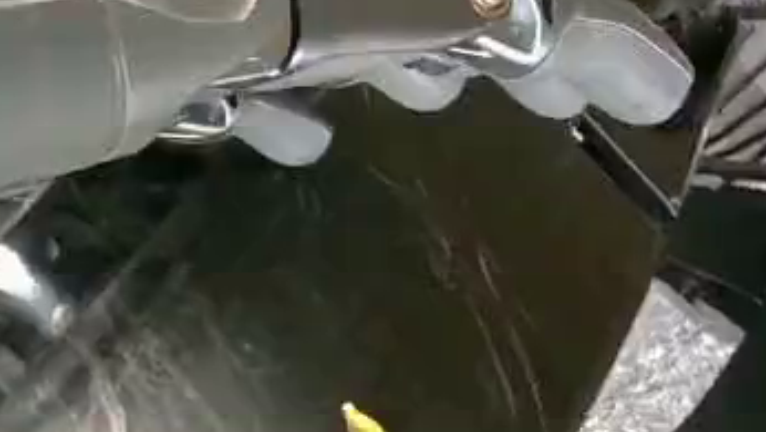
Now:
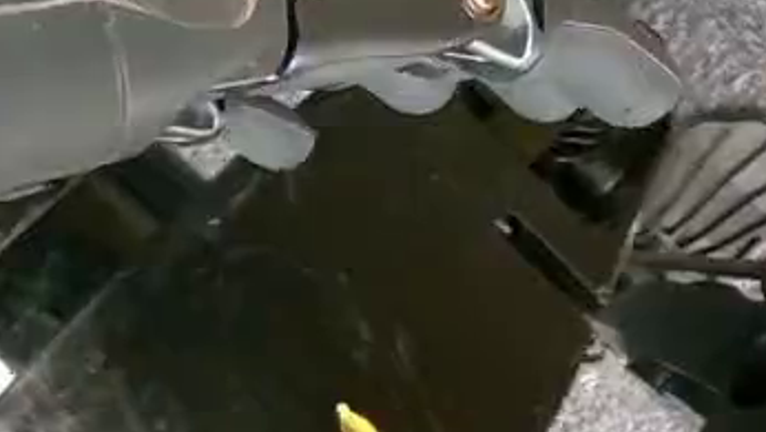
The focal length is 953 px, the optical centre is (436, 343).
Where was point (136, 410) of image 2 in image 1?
[220, 330]
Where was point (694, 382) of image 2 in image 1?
[730, 290]
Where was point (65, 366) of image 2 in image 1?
[144, 286]
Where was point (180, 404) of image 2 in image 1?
[266, 321]
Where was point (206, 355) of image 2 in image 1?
[291, 270]
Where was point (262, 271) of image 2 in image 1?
[342, 180]
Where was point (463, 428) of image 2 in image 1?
[544, 343]
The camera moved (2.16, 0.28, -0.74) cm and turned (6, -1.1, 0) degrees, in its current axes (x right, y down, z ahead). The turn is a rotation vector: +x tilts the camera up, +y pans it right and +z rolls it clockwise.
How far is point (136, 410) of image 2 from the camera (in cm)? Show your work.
Same point in image 1: (220, 330)
Lens distortion: small
With the camera's turn undone = (220, 330) rotated by (-6, 1.1, 0) degrees = (238, 430)
Disparity in x = 238 - 136 = 102 px
Pixels from centre = 238 - 436 = -198 px
Depth = (focal length × move right - pixels from centre × move ahead) / disparity = (953 × 2.16 - (-198) × (-0.74)) / 102 = (2058.48 - 146.52) / 102 = 1911.96 / 102 = 18.7 cm
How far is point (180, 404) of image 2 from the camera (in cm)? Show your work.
Same point in image 1: (266, 321)
Lens distortion: small
With the camera's turn undone = (266, 321) rotated by (-6, 1.1, 0) degrees = (284, 421)
Disparity in x = 284 - 180 = 104 px
Pixels from centre = 284 - 436 = -152 px
Depth = (focal length × move right - pixels from centre × move ahead) / disparity = (953 × 2.16 - (-152) × (-0.74)) / 104 = (2058.48 - 112.48) / 104 = 1946 / 104 = 18.7 cm
